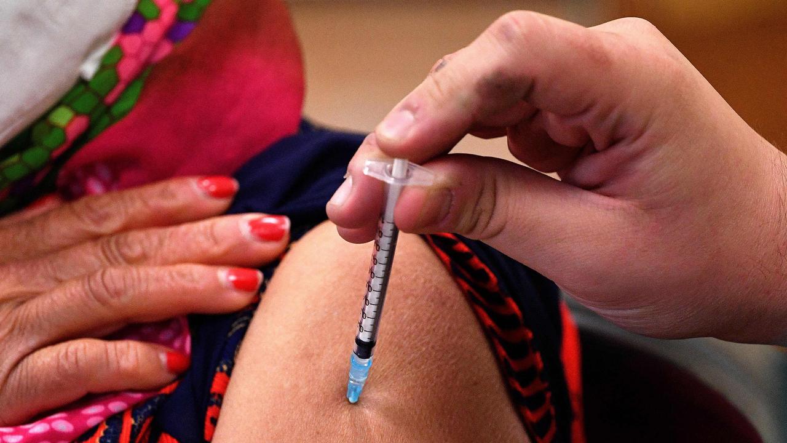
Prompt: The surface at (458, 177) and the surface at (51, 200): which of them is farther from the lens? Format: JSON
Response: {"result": "surface at (51, 200)"}

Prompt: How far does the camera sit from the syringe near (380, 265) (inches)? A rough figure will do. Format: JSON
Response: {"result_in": 12}

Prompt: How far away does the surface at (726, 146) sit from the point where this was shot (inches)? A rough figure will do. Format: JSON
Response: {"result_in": 12}

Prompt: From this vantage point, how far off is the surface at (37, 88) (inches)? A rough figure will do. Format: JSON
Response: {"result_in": 16}

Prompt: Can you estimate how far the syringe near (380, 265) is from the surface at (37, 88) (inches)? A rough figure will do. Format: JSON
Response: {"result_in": 8}

